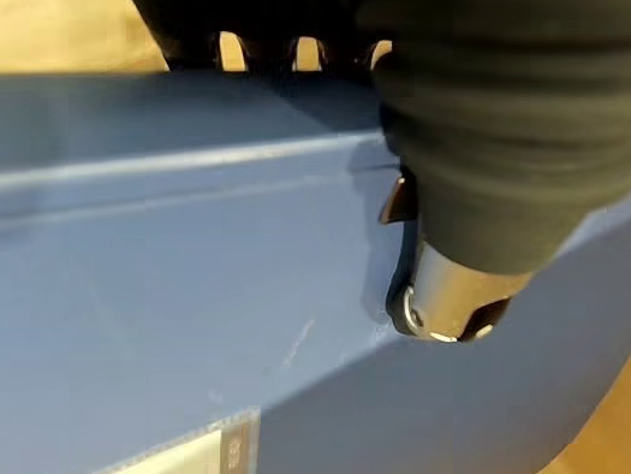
From the viewpoint of this photo, the point at (521, 318) is 133 mm away.
The range from the camera to the point at (246, 230) is 73 mm.
The estimated depth of the point at (147, 406) from the camera is 84 mm.
Between the point at (293, 182) and the point at (317, 452), the one more in the foreground is the point at (293, 182).
